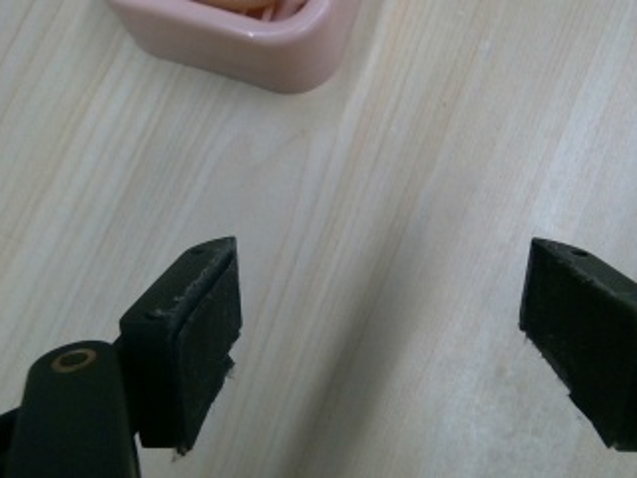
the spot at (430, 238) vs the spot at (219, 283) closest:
spot at (219, 283)
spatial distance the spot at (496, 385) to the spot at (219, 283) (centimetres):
11
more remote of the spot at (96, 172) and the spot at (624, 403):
spot at (96, 172)
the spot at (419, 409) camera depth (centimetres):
15
